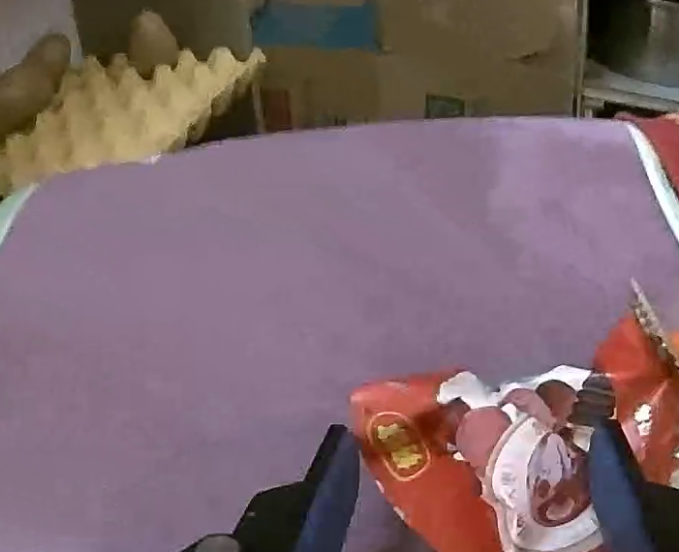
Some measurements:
### The spot at (640, 432) — depth (centimeters)?
10.3

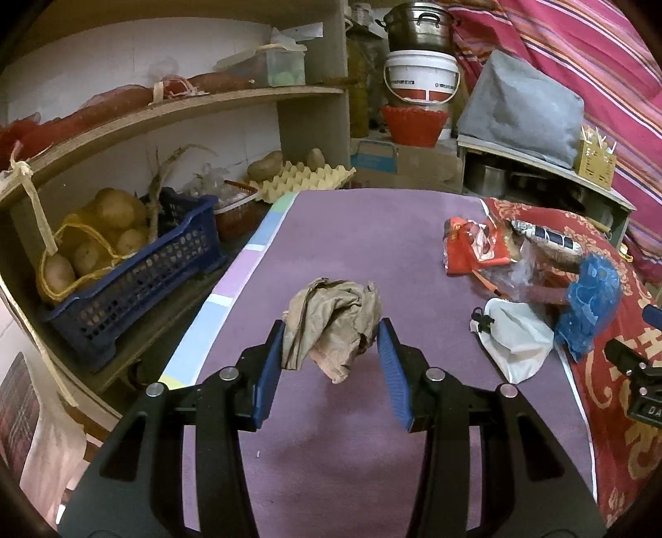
### The spot at (435, 58) — depth (centimeters)?
64.8

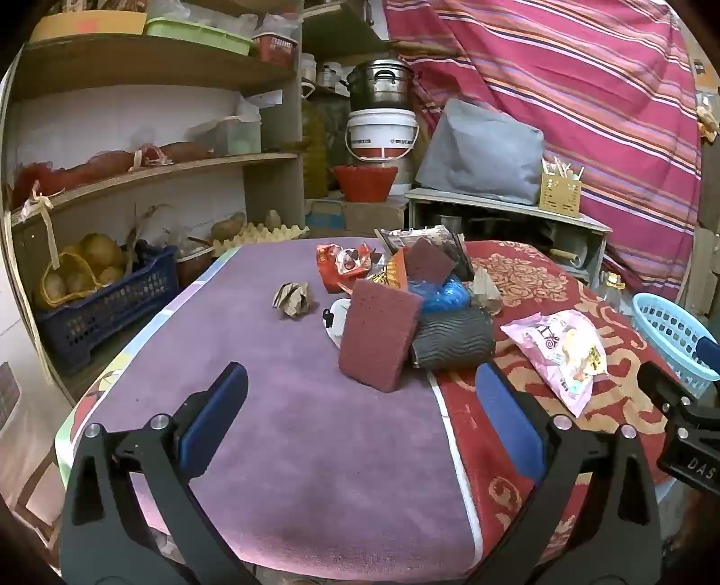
### The spot at (266, 148) — depth (centimeters)?
84.2

